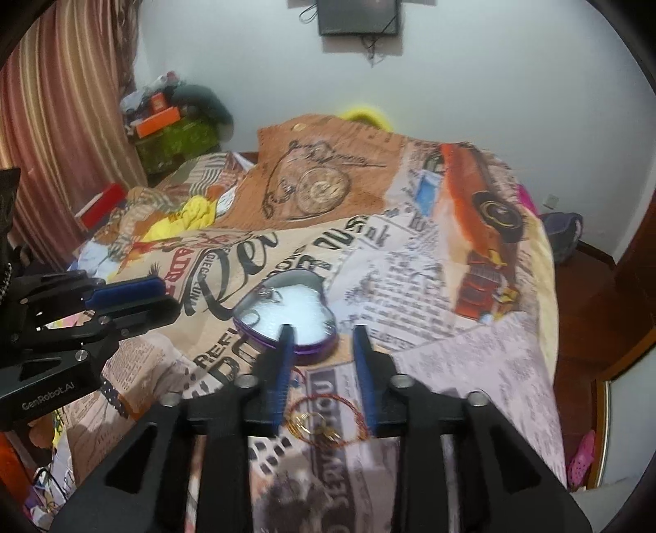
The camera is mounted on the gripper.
Query: What distance is the purple heart-shaped tin at pixel [312, 349] from the camera at? [inches] Number only.
Result: 8.4
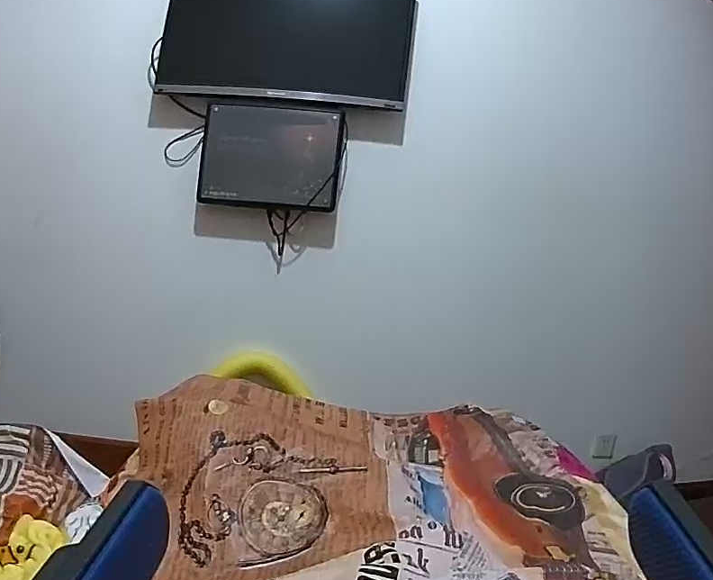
Query: What distance is point [301, 86] from the camera at? [inches] Number only.
Result: 58.3
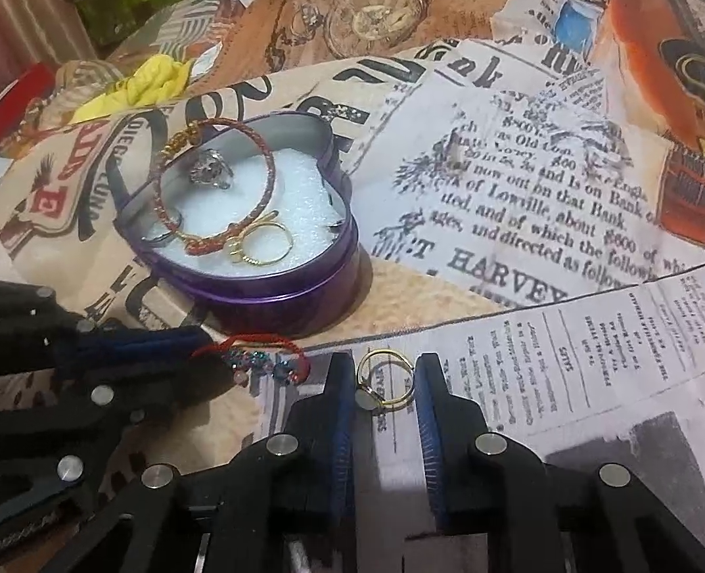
Query: What distance is point [353, 390] from the camera at? [inches] Number only.
Result: 4.2
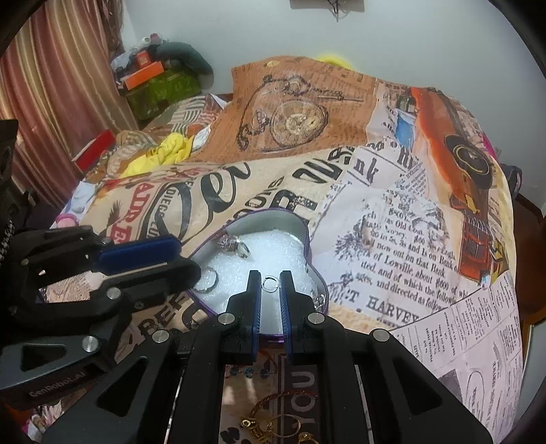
Query: What distance is the heart-shaped tin at pixel [304, 236] from the camera at? [inches] Number only.
Result: 6.1
